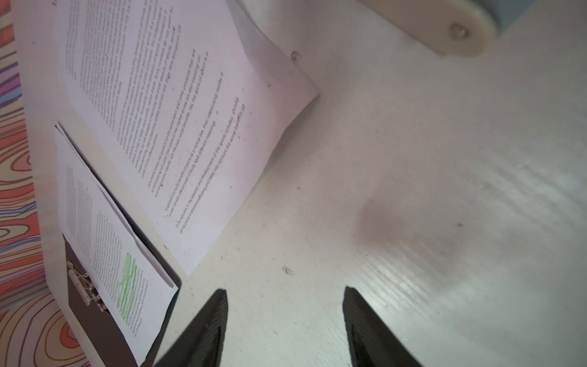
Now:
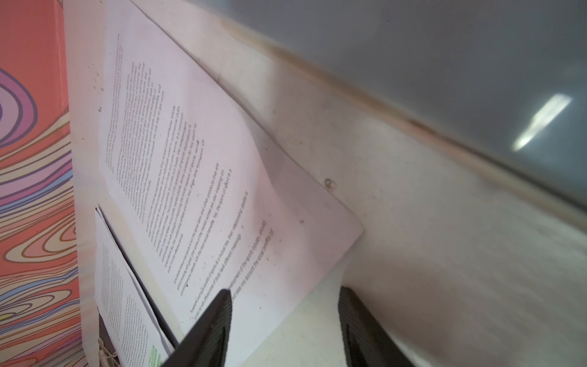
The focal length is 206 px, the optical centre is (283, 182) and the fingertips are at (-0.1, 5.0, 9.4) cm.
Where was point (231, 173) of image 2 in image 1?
[208, 57]
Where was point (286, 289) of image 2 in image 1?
[254, 162]
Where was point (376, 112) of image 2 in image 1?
out of view
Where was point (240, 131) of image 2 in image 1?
[217, 10]
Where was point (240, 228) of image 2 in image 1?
[215, 114]
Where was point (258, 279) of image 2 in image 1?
[230, 160]
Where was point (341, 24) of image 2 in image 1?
out of view
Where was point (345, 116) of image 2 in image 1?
out of view
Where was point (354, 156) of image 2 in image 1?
[315, 28]
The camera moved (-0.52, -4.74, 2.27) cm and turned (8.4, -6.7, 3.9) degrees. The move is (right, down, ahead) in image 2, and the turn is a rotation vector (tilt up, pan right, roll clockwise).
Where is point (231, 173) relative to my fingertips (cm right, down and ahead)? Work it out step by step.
Match in image 1: (208, 57)
Lens distortion: small, but non-square pixels can throw off triangulation
Depth ~ 12.8 cm
Right of the camera = (x - centre x) * depth / focal length = (231 - 283) * 12.8 / 206 = -3.2 cm
Down from the camera = (y - centre y) * depth / focal length = (173 - 182) * 12.8 / 206 = -0.6 cm
Offset = (right, down, depth) - fingertips = (-3.2, -0.6, 12.8) - (-0.1, 5.0, 9.4) = (-3.1, -5.6, 3.4) cm
Would closing now pinch that exact spot? no
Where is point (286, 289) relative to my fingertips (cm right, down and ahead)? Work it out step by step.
Match in image 1: (254, 162)
Lens distortion: small, but non-square pixels can throw off triangulation
Depth ~ 11.7 cm
Right of the camera ~ 0.2 cm
Down from the camera ~ 5.7 cm
Offset = (right, down, depth) - fingertips = (0.2, 5.7, 11.7) - (-0.1, 5.0, 9.4) = (0.3, 0.7, 2.3) cm
Would closing now pinch that exact spot? no
